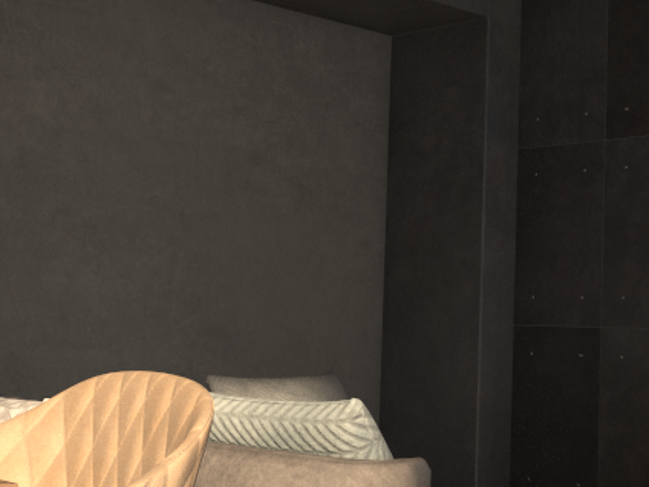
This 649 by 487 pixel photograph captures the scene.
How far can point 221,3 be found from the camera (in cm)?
734

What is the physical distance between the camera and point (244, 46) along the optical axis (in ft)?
24.5

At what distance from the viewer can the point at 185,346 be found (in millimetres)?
7109

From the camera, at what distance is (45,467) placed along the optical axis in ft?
5.31

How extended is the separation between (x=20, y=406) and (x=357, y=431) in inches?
35.8

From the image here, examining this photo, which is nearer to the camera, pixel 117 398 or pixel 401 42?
pixel 117 398

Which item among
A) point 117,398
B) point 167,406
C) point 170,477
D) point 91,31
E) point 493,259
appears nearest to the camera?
point 170,477

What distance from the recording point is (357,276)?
26.4ft

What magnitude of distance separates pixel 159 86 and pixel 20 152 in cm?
94

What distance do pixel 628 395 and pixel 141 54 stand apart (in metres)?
3.13

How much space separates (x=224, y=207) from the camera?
732 cm

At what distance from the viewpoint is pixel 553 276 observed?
25.2ft

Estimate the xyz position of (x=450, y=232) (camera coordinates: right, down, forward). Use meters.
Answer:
(0.72, -0.07, 7.85)

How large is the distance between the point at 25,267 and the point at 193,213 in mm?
1088

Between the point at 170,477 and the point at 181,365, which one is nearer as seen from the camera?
the point at 170,477

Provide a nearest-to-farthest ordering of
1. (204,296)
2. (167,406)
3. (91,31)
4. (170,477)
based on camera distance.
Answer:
(170,477) < (167,406) < (91,31) < (204,296)

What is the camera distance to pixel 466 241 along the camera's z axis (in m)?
7.76

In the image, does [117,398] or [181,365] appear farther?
[181,365]

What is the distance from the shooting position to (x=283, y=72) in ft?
25.1

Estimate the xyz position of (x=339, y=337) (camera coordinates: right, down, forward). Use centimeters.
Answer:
(8, 55, 791)

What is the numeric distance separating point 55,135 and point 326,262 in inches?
77.2

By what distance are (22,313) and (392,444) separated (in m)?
2.61

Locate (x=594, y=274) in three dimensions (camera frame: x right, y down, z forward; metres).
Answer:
(1.46, 0.17, 7.49)
